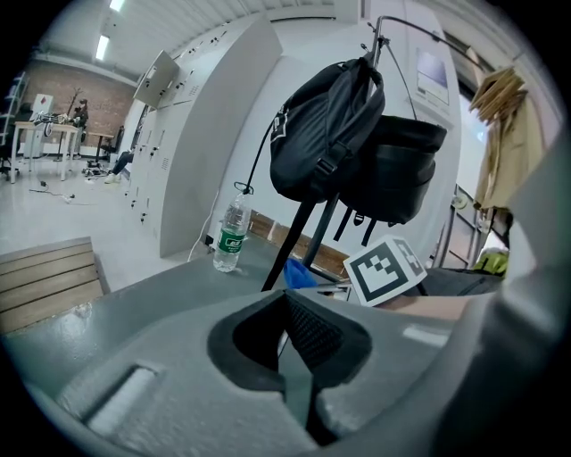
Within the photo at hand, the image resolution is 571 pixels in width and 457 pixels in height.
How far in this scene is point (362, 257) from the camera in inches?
5.80

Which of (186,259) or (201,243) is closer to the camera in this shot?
(186,259)

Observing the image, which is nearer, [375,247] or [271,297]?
[271,297]

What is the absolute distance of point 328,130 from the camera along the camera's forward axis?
0.731 ft

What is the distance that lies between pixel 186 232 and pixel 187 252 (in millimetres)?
163

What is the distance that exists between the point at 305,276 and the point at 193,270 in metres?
0.388

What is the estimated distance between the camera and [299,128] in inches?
10.27

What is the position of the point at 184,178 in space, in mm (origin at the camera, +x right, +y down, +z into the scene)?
(-595, -283, 656)

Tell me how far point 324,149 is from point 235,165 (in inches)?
34.88

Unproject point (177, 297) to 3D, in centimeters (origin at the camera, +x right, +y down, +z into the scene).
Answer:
(-29.9, 19.5, 28.6)

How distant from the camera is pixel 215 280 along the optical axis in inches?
16.25

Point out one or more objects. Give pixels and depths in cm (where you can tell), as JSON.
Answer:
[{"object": "cloth", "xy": [298, 272], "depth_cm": 26.0}, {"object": "water bottle", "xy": [233, 233]}, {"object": "slanted leg", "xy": [293, 243]}]

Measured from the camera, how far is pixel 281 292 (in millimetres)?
100

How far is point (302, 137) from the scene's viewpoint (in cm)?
25.3

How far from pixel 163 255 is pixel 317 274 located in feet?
3.143

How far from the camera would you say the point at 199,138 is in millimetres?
619

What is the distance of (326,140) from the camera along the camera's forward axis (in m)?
0.222

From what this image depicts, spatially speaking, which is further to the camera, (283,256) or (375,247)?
(283,256)
